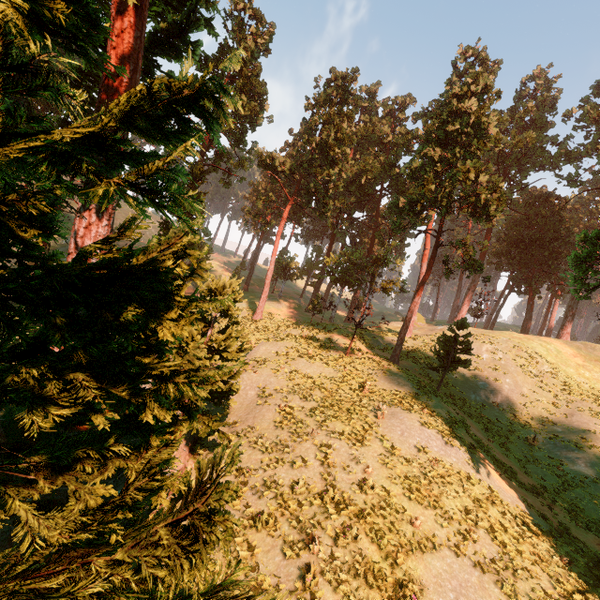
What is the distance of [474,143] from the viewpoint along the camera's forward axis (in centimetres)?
2134

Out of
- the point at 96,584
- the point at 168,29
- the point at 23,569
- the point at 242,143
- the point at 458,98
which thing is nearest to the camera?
the point at 96,584

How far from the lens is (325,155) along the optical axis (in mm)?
34375

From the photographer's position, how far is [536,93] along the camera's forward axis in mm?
49406

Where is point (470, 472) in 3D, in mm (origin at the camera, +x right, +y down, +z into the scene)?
(8060, 8193, 14211)

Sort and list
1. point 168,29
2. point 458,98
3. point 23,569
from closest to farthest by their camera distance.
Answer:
point 23,569, point 168,29, point 458,98

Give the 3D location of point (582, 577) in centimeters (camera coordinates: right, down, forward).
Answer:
(1060, 1042, 1125)

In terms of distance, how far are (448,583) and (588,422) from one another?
21.6 metres

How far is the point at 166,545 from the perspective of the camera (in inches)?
137

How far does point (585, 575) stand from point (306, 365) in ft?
50.4

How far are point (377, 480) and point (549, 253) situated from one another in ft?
164

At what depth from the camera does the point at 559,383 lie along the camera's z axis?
27.5 meters

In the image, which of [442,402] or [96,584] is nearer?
[96,584]

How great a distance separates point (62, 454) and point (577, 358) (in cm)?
4314

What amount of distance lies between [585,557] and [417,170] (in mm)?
25186

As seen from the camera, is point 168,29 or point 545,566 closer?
point 545,566

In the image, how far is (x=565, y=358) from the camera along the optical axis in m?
31.3

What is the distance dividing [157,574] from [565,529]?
773 inches

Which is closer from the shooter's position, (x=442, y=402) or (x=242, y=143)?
(x=442, y=402)

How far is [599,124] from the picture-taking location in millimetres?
39094

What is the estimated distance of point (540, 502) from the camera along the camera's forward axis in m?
15.9

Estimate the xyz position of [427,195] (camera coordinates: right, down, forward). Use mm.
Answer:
(9371, -7655, 21969)

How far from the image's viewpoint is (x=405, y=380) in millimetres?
20844
